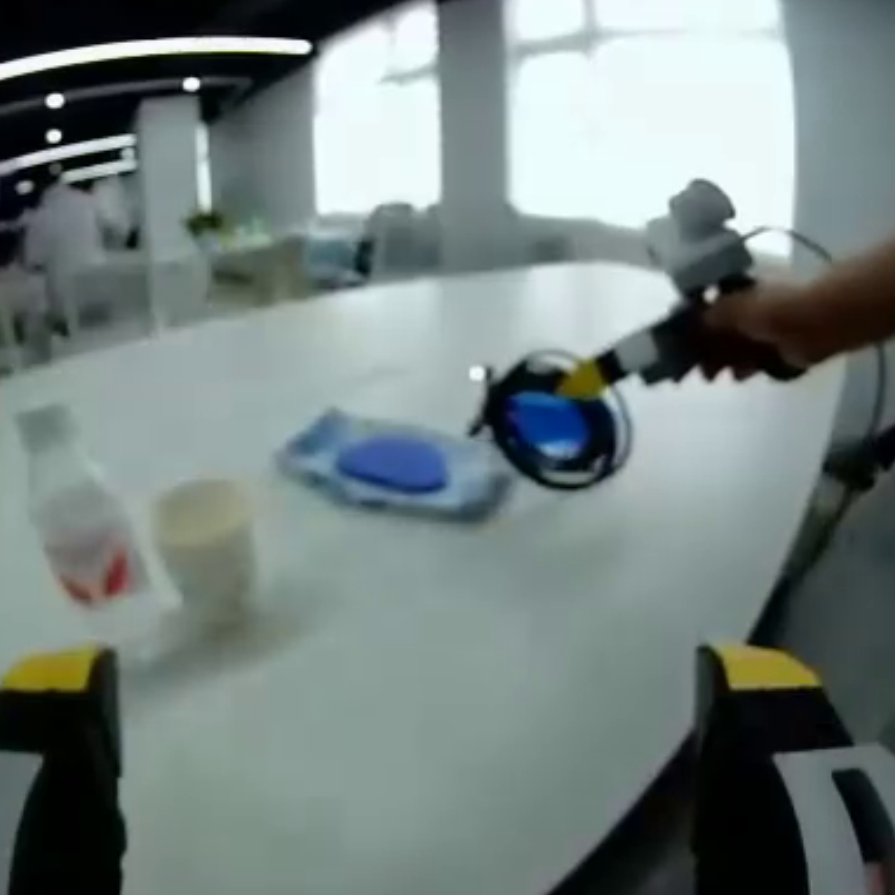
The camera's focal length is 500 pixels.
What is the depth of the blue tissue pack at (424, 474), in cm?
48.0
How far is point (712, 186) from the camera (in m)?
0.26
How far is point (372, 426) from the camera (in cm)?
53.2
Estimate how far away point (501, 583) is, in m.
0.34
